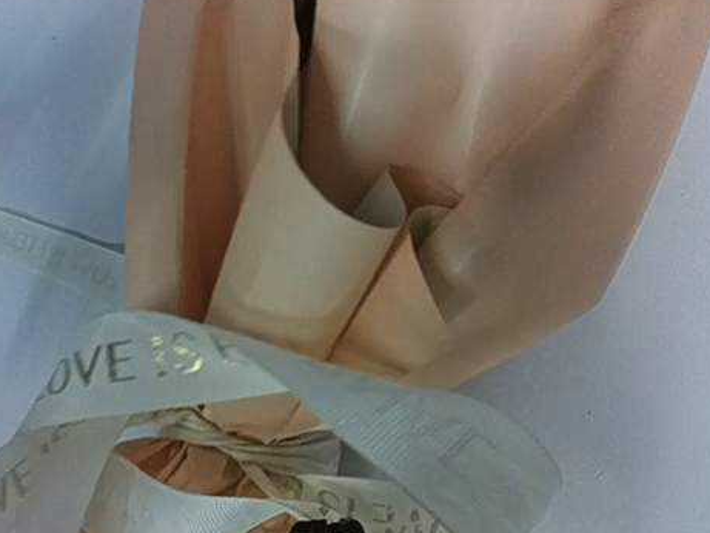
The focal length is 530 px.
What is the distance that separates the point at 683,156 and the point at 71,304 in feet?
0.89

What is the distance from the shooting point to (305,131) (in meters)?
0.13

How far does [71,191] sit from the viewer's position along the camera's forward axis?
0.24 meters

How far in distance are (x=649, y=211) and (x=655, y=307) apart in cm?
3.6

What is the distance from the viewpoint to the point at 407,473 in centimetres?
9.0

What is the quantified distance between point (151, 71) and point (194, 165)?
0.04 meters

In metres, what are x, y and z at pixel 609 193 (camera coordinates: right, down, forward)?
(0.060, -0.017, 0.114)

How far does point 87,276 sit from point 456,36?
0.632 ft

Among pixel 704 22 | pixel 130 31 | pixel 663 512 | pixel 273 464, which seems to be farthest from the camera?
pixel 130 31

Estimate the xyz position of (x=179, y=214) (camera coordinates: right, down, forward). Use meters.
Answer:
(-0.050, -0.015, 0.146)

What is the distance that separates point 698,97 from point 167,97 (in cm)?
20.8

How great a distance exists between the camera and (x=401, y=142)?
0.420 ft

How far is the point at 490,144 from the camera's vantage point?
123 millimetres

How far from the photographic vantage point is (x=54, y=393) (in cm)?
11.2

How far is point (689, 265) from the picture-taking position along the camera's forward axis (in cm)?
17.0

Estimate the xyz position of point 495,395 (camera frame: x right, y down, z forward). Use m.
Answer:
(0.048, 0.044, 0.175)

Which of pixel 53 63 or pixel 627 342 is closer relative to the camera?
pixel 627 342

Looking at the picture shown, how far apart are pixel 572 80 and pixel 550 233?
0.115 ft

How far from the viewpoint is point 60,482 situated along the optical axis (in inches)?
4.16

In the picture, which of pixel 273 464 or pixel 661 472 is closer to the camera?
pixel 273 464

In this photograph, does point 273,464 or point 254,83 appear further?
point 254,83

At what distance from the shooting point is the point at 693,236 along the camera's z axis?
0.567 ft

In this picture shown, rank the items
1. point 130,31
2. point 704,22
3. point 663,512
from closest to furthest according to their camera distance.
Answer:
point 704,22
point 663,512
point 130,31
